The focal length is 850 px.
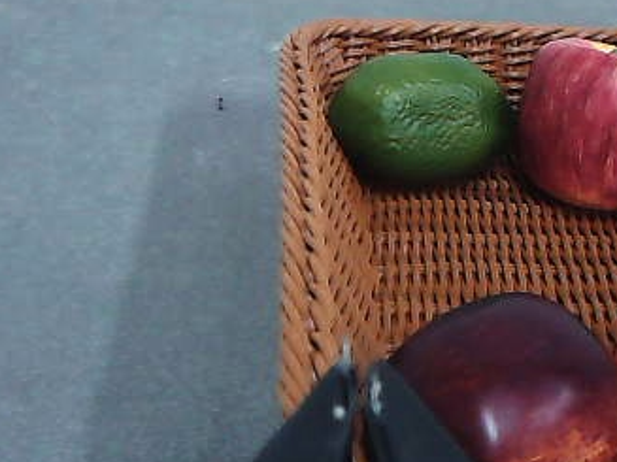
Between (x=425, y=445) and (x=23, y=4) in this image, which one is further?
(x=23, y=4)

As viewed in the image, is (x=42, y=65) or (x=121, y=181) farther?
(x=42, y=65)

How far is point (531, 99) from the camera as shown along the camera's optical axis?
0.35m

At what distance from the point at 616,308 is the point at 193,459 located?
0.536 feet

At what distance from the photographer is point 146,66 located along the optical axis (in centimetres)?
51.0

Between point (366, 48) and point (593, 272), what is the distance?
0.496ft

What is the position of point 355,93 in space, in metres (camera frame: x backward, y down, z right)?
(-0.357, -0.058, 0.020)

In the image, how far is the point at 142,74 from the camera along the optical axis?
500 mm

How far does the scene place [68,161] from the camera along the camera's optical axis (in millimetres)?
417

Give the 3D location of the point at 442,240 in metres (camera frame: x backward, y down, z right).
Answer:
(-0.351, 0.004, 0.055)

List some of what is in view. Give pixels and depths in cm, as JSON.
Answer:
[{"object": "basket", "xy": [329, 227], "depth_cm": 27.0}]

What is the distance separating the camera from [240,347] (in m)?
0.32

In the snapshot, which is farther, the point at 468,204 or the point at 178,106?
the point at 178,106

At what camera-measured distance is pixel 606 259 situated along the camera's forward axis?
0.34m

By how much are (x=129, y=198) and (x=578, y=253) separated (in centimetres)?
19.8

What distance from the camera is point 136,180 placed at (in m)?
0.41

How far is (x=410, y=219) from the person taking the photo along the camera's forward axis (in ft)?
1.19
